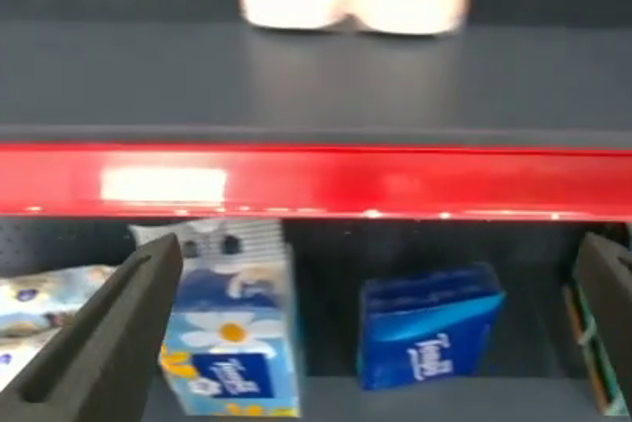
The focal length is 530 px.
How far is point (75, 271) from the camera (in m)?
0.647
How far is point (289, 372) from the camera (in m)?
0.539
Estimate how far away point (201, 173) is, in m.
0.281
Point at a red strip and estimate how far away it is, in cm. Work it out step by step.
Location: (338, 176)
Endpoints: (337, 216), (338, 147)
Size in pixels = √((338 − 337)² + (216 − 147)²) = 69 px
Physical size ≈ 3.7 cm
Distance = focal length × physical size / size in pixels = 530 × 3.7 / 69 = 28.4 cm
